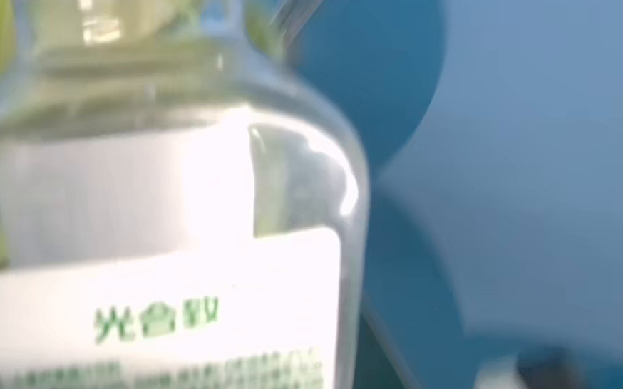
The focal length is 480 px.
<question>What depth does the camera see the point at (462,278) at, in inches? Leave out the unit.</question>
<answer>28</answer>
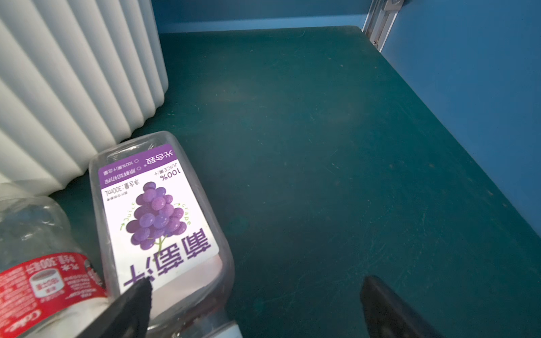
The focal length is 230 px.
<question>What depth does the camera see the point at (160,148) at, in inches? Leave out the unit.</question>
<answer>7</answer>
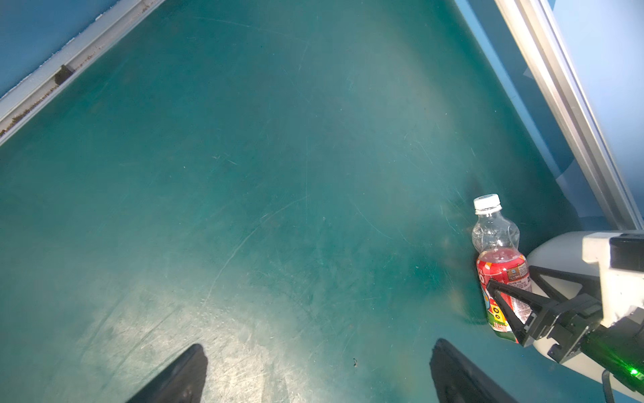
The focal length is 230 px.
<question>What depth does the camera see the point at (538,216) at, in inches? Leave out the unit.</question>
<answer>17</answer>
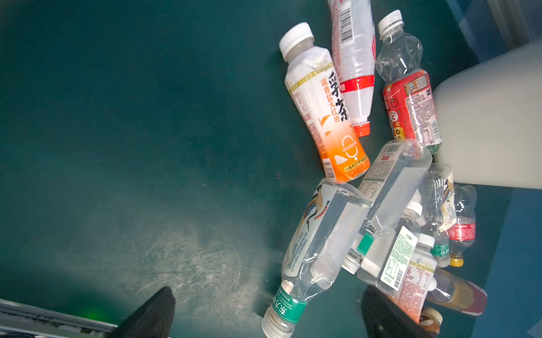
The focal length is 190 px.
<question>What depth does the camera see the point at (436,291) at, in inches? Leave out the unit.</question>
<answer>14</answer>
